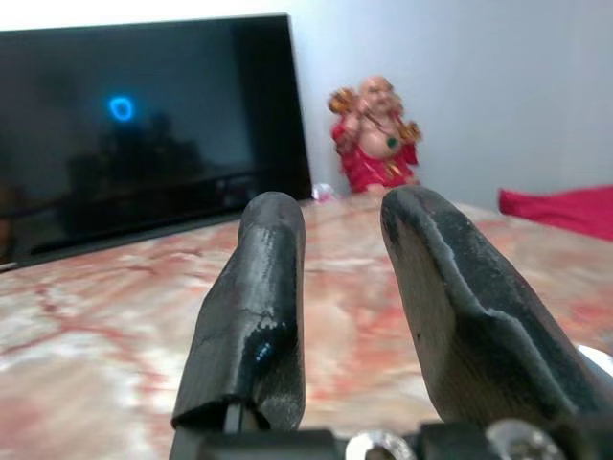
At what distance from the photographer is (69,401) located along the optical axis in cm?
34.0

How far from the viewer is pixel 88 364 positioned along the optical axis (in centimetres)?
39.2

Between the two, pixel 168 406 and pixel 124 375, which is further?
pixel 124 375

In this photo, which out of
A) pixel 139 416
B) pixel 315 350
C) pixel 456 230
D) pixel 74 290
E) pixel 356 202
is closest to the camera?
pixel 456 230

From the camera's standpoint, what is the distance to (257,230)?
0.077 m

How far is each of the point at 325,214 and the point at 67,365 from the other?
1.805 feet

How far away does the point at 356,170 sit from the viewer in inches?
54.30

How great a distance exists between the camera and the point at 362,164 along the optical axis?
4.484 feet

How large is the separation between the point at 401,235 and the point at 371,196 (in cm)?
83.1

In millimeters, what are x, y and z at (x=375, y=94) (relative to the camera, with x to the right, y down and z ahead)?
(238, -463, 1340)

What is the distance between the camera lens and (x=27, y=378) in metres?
0.386

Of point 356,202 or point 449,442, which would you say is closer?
point 449,442

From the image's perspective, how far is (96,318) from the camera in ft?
1.626

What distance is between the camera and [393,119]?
1.376m

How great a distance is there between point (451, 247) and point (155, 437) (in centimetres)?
29.6

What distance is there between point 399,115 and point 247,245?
147.9cm

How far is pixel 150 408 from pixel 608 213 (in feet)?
3.094

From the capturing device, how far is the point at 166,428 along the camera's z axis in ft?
0.949

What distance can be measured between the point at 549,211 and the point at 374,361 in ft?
2.367

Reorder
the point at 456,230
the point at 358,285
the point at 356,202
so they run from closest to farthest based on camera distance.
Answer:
the point at 456,230 < the point at 358,285 < the point at 356,202

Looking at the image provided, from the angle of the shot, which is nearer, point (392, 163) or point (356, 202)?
point (356, 202)

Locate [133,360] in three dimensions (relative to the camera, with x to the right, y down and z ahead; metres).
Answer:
(-0.175, 0.134, 0.387)

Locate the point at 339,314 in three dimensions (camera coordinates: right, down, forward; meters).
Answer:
(0.034, 0.094, 0.415)
